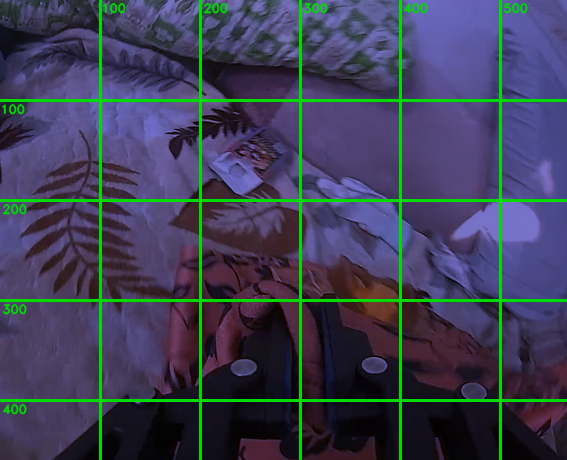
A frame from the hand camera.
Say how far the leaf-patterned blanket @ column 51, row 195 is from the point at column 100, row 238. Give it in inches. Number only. 2.6
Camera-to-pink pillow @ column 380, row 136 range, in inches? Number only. 19.0
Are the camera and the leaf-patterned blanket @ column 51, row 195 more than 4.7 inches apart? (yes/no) yes
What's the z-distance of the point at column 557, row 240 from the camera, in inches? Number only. 19.9
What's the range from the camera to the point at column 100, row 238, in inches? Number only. 10.2
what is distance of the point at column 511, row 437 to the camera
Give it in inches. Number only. 1.8
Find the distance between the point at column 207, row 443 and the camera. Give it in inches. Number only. 2.1
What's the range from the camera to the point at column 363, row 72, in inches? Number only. 14.8
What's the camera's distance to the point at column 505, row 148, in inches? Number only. 19.7
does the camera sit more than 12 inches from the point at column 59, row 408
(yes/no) no
